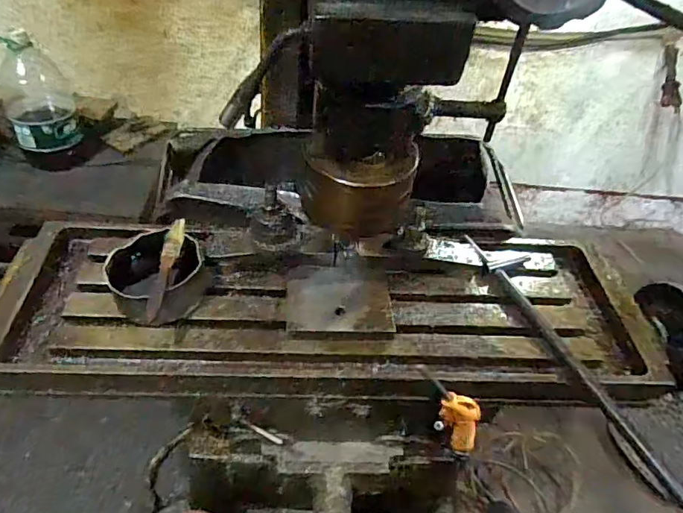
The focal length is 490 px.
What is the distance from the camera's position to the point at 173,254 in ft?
1.858

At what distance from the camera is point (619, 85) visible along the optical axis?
1712 mm

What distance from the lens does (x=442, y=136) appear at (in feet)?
2.871

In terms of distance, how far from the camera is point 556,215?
83.31 inches

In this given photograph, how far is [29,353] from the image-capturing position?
21.42 inches

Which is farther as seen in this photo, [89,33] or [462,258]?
[89,33]

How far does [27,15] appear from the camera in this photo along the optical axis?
1.516m

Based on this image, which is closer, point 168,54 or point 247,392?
point 247,392

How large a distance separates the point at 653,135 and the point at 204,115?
1.650m

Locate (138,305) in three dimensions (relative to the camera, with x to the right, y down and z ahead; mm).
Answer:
(-244, 59, 570)

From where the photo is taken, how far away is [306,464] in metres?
0.646

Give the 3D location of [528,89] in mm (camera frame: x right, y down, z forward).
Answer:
(657, -590, 1753)

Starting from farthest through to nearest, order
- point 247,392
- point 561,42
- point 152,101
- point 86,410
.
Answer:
point 152,101, point 561,42, point 86,410, point 247,392

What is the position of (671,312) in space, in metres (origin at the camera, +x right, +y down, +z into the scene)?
(0.466, 0.080, 0.714)

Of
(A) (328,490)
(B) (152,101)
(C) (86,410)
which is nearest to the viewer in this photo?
(A) (328,490)

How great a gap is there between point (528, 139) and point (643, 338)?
1406 mm

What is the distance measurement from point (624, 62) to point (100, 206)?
5.861 feet

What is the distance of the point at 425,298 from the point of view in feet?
2.143

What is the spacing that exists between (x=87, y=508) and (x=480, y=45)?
5.797ft

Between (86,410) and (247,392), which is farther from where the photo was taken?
(86,410)

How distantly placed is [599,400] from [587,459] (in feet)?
3.394

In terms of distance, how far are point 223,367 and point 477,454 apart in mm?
1110

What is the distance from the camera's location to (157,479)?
49.00 inches
